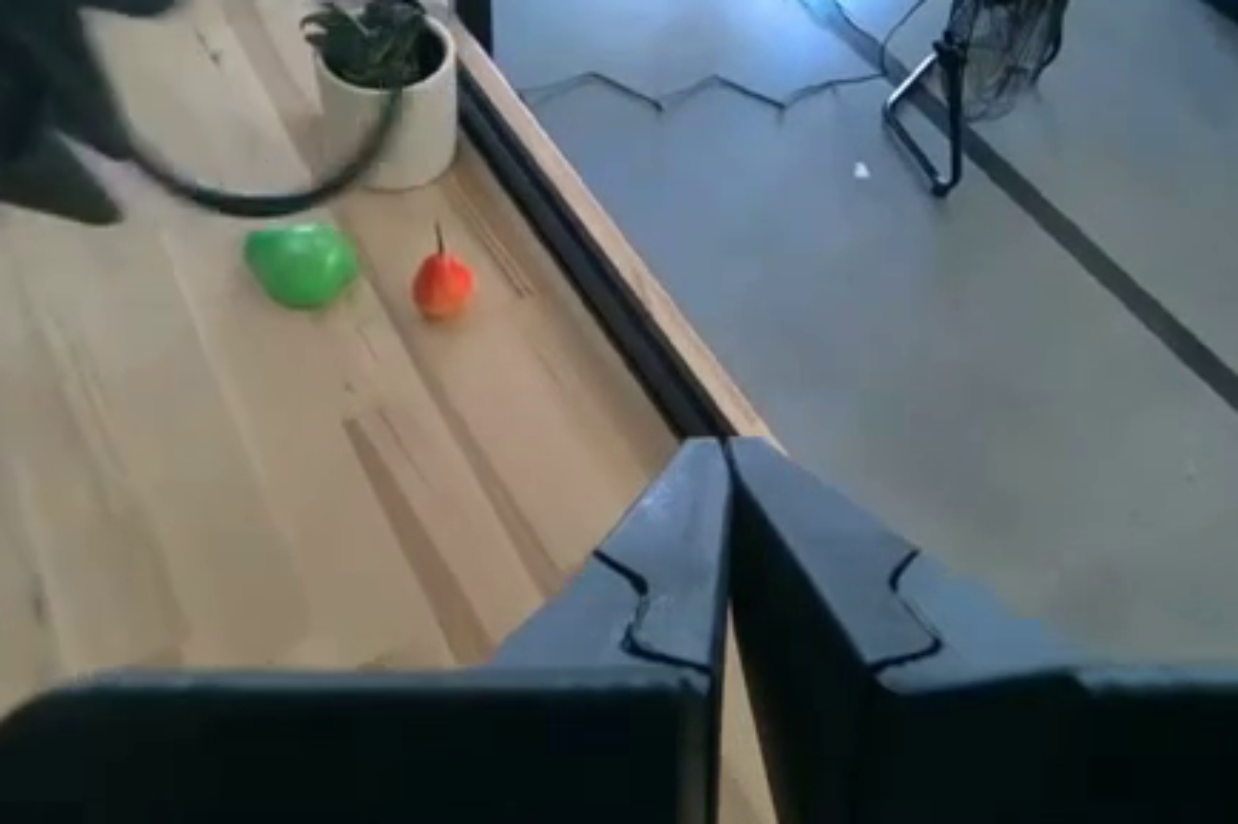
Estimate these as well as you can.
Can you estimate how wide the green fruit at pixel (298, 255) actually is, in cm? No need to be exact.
About 5 centimeters
